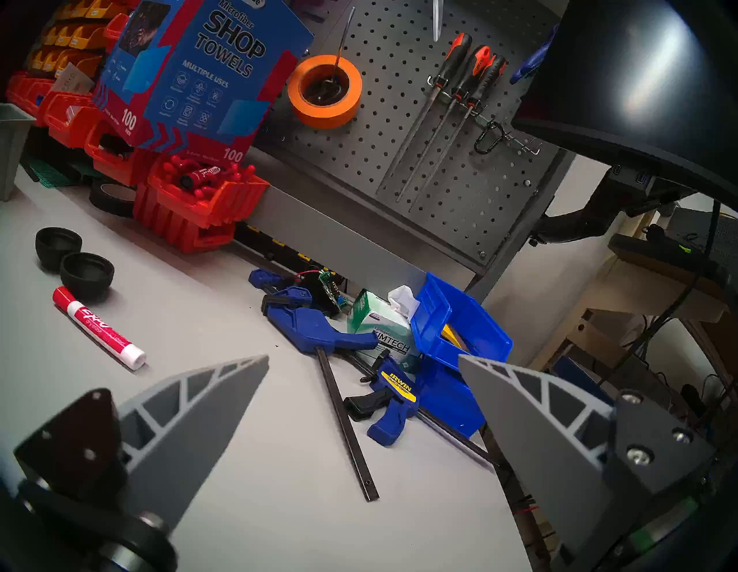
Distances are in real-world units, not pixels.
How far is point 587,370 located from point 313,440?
711mm

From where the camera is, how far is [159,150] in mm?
302

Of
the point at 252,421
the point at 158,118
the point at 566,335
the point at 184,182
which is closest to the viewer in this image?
the point at 252,421

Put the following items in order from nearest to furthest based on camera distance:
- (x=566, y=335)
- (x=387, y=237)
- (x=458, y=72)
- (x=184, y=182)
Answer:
(x=184, y=182) → (x=458, y=72) → (x=387, y=237) → (x=566, y=335)

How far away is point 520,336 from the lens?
0.695 meters

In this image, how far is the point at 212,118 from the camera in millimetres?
331

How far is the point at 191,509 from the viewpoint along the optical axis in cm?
15.2

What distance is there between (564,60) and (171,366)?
564mm

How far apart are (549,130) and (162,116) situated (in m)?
0.435

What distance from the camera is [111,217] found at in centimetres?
40.0

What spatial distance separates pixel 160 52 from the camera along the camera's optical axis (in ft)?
0.773

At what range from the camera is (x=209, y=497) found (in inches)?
6.55

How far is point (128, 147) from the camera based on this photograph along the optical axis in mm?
342

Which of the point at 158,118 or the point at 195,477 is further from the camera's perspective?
the point at 158,118

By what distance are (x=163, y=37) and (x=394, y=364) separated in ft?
1.701

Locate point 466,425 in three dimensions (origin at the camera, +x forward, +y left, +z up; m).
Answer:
(0.375, -0.143, -0.200)

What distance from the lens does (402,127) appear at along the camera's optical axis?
0.464 meters

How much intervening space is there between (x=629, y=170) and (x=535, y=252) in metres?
0.435

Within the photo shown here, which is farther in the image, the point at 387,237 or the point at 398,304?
the point at 387,237

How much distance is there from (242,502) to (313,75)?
0.546 m

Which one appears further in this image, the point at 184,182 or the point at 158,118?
the point at 184,182

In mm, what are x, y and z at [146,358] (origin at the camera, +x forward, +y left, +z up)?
(235, 202, -69)

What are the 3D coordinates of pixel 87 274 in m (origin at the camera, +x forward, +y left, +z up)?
(0.248, 0.291, 0.010)
